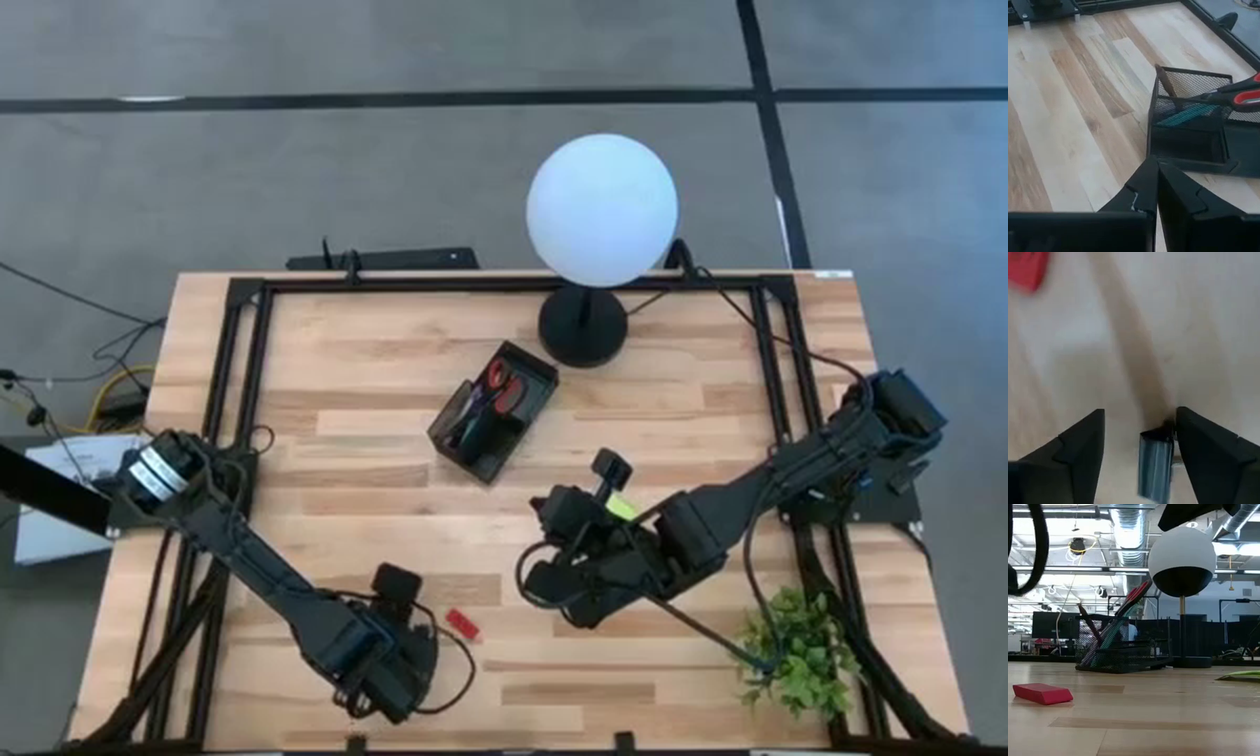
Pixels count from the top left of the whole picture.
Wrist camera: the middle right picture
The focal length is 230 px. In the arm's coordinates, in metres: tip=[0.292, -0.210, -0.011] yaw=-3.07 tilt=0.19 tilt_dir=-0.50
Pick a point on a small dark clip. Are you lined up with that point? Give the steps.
Small dark clip: at (1154, 466)
Where the gripper would land: (1141, 419)
Offset right in the image ≈ 0.007 m
Offset up in the image ≈ -0.017 m
Image right, in the arm's axes = (cos(yaw), sin(yaw)) = (cos(-3.07), sin(-3.07)) = (-0.997, -0.072)
Image up, in the arm's axes = (-sin(yaw), cos(yaw)) = (0.072, -0.997)
Move = offset right × image right + offset up × image up = 0.007 × (-0.997, -0.072) + (-0.017) × (0.072, -0.997) = (-0.008, 0.016) m
Target = tip + move = (0.292, -0.210) + (-0.008, 0.016) = (0.284, -0.194) m
Length of the move = √((-0.008)² + 0.016²) = 0.018 m
Lined up (within 0.02 m)? 0.018 < 0.02, so yes
